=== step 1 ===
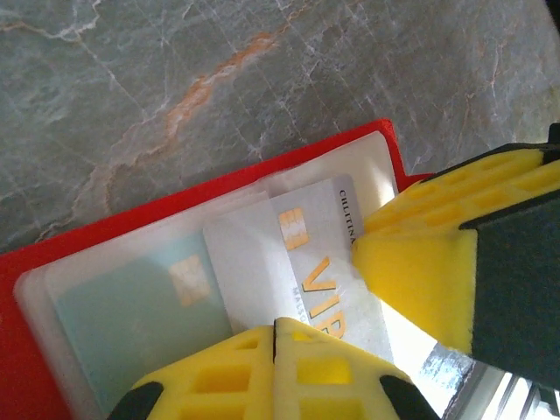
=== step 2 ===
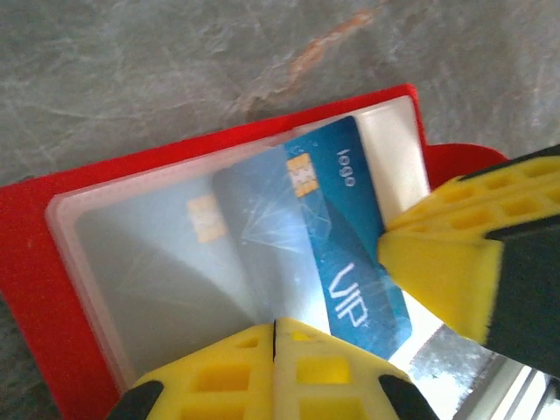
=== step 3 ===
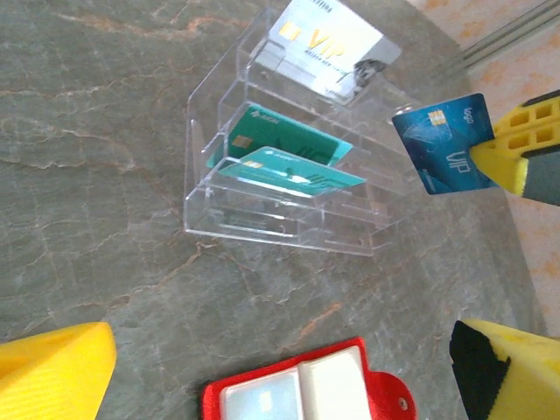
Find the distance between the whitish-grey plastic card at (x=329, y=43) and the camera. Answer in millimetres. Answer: Around 208mm.
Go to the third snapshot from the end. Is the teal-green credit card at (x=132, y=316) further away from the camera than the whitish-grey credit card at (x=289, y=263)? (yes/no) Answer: No.
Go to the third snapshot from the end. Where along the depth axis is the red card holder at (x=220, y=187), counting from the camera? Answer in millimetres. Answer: Around 98mm.
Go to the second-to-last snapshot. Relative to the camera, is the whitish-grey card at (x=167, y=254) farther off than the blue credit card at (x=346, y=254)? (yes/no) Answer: No.
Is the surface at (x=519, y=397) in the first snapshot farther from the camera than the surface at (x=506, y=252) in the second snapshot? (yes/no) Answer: Yes.
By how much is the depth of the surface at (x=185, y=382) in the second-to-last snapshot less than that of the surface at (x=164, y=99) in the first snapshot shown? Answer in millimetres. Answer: 31mm.
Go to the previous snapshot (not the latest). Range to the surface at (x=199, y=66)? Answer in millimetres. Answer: Around 92mm.
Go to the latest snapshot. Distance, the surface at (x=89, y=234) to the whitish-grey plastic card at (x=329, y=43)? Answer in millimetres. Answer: Around 178mm.
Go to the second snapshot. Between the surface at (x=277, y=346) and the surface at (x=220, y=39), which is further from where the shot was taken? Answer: The surface at (x=220, y=39).
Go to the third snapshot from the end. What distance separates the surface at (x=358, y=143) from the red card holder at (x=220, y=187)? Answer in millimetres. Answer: Around 60mm.
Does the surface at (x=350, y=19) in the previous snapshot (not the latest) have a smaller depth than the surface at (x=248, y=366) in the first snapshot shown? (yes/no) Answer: No.
